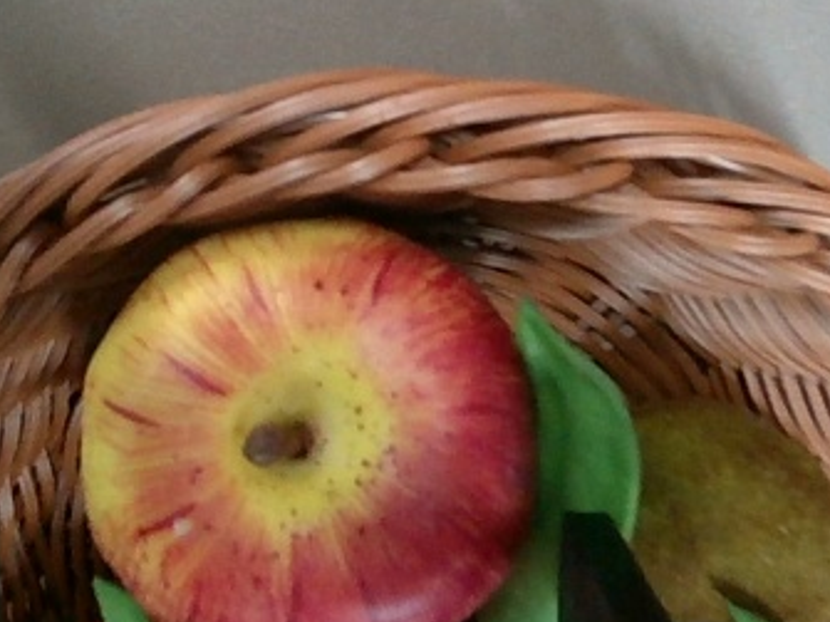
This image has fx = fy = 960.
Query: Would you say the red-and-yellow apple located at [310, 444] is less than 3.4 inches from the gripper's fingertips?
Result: Yes
